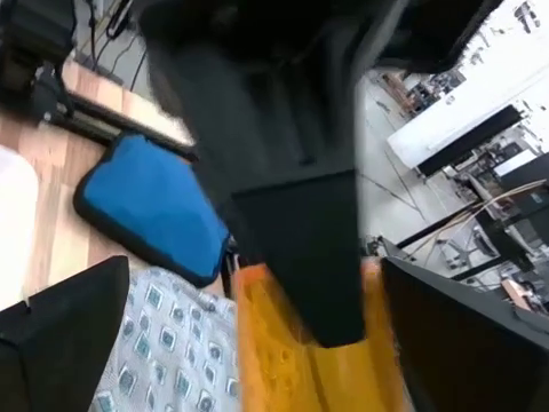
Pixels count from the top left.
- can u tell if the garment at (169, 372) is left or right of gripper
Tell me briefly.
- Going by the photo, left.
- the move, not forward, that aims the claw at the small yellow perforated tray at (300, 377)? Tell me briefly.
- Correction is 0.3 inches to the right and 0.3 inches down.
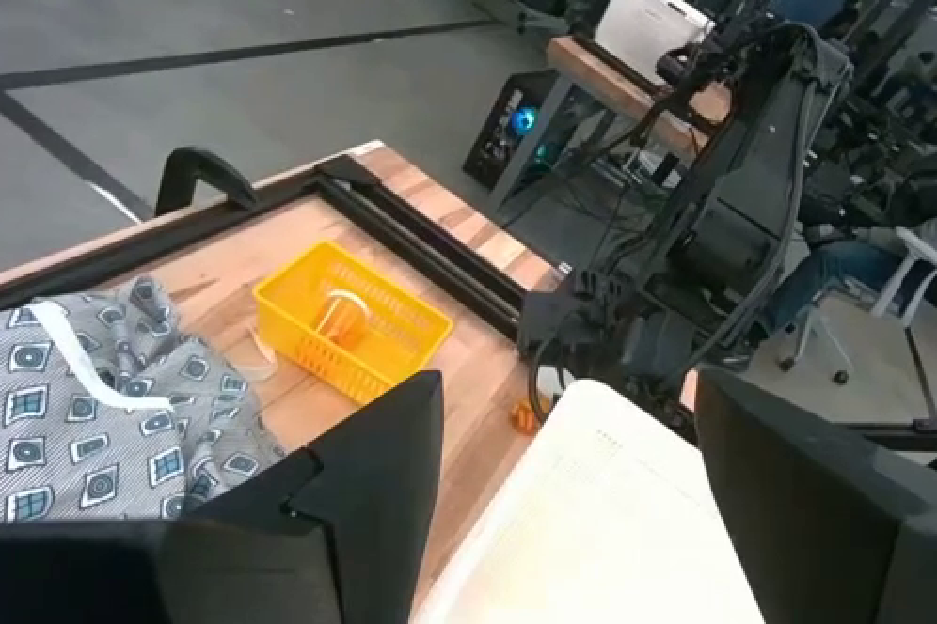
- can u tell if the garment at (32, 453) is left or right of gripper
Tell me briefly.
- Going by the photo, left.
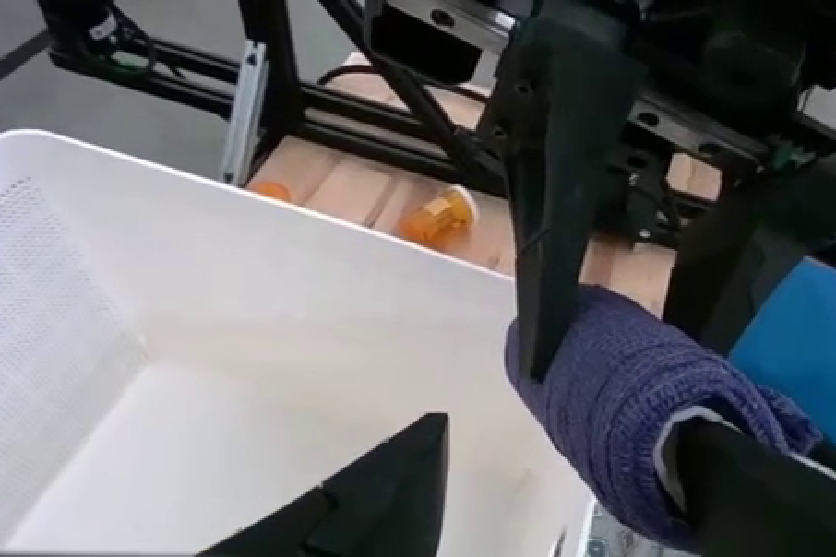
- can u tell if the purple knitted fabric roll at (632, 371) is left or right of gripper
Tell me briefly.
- Going by the photo, right.
